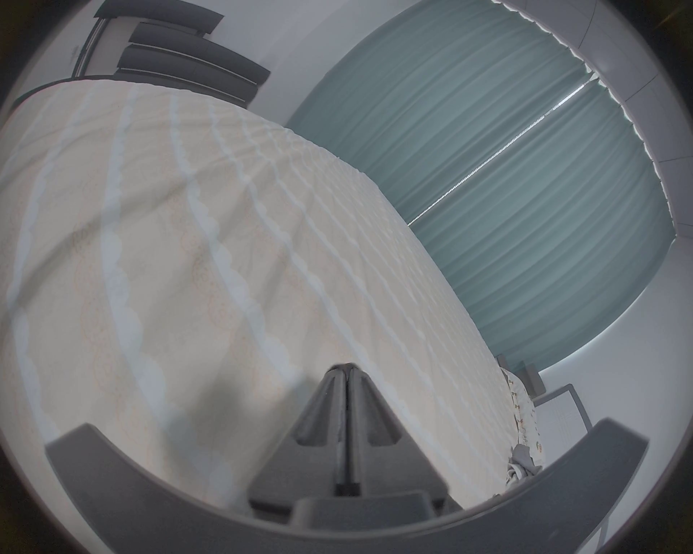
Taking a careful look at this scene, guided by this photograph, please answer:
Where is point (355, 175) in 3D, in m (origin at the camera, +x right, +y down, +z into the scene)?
(0.045, -0.459, 0.778)

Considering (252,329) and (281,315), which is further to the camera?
(281,315)

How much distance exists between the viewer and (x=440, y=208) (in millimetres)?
1214

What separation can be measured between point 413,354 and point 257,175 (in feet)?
1.126

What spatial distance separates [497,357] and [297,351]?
5.886 feet

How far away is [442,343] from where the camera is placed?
37.3cm

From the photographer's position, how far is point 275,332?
131 millimetres

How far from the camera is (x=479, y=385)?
1.406ft

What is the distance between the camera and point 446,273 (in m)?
1.306

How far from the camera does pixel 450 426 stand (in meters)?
0.217

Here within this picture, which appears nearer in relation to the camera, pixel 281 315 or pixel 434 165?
pixel 281 315

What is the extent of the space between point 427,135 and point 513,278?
121.6cm

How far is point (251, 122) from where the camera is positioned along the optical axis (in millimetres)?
314

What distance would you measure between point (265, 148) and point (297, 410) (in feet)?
1.337

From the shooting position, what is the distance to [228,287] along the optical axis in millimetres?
122

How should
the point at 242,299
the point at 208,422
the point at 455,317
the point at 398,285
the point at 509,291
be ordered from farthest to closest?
the point at 509,291
the point at 455,317
the point at 398,285
the point at 242,299
the point at 208,422

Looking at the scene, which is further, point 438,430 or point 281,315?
point 438,430

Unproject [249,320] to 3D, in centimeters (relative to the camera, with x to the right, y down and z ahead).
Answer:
(-6.8, 3.1, 12.2)

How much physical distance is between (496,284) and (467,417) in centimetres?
125.0

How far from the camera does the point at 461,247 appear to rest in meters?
1.212

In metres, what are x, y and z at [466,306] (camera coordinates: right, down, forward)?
(0.938, 0.228, 1.287)

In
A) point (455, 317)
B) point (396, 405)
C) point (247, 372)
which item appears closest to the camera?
point (247, 372)

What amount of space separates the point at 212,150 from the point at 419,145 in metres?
1.454
